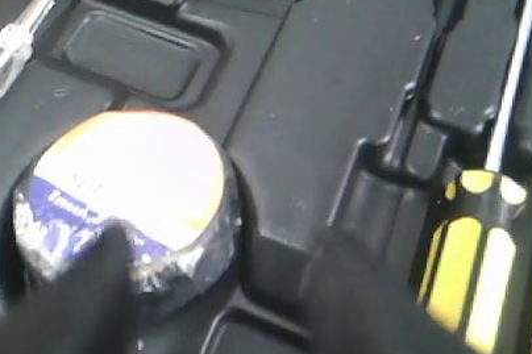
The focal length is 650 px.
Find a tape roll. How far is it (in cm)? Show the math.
Position in the image: (128, 194)
Edge pixels: (29, 172), (234, 236)
Size in the image = √((234 - 29)² + (236 - 172)²) = 215 px
Real size ≈ 5.1 cm
Distance = focal length × real size / size in the image = 650 × 5.1 / 215 = 15.4 cm
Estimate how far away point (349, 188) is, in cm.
17.2
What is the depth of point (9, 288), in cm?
15.4
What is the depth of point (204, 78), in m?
0.202
